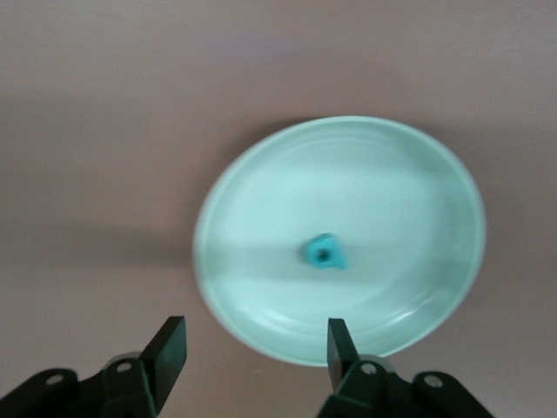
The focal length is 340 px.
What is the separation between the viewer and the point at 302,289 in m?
0.268

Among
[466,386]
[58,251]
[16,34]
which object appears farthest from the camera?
[466,386]

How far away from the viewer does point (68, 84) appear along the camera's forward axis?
21.1 cm

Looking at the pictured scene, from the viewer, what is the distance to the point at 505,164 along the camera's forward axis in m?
0.238

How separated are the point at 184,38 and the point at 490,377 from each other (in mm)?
388

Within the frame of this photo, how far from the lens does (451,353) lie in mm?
306

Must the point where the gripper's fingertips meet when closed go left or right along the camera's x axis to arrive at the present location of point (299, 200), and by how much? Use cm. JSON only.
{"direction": "right", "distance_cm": 2.4}

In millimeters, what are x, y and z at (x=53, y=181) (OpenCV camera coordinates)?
(-161, -20, 236)

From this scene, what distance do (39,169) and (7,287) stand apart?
0.112 metres

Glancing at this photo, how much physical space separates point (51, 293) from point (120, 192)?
114 mm

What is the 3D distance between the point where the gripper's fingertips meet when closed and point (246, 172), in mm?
102

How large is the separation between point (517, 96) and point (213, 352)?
1.007ft

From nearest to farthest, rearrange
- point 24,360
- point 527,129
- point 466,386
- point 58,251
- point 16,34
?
point 16,34 < point 527,129 < point 58,251 < point 24,360 < point 466,386

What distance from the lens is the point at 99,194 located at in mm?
241

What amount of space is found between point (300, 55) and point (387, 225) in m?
0.132

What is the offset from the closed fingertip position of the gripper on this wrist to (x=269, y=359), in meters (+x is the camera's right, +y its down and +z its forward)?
(0.000, 0.076, 0.141)

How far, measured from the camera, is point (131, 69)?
0.209 metres

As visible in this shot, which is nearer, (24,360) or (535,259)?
(535,259)

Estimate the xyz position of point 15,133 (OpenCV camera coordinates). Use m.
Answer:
(-0.177, -0.051, 0.222)

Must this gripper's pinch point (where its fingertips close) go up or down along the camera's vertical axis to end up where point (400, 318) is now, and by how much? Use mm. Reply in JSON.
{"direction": "down", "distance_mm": 28}

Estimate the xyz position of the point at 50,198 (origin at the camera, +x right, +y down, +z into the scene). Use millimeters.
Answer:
(-166, -8, 241)

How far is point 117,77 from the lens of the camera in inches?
8.28

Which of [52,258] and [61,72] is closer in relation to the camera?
[61,72]

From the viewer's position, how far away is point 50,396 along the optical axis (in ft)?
0.319

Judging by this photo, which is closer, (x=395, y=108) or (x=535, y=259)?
(x=395, y=108)

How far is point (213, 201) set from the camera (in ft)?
0.717

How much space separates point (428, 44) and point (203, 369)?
31.5 centimetres
